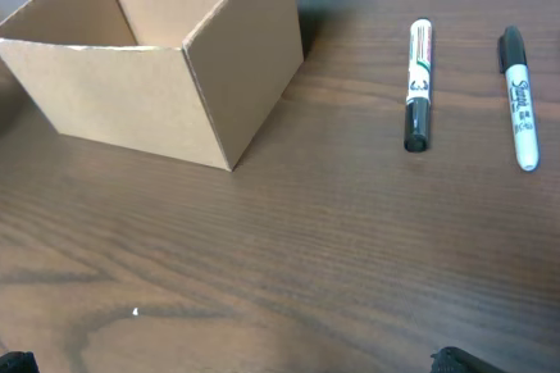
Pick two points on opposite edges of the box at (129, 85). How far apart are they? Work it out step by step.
Actual size ≈ 21.2 cm
Opposite edges: (23, 85), (286, 85)
Size in the image = 286 - 23 = 263 px
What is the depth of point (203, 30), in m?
0.229
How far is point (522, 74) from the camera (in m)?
0.265
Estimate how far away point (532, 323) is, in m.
0.189
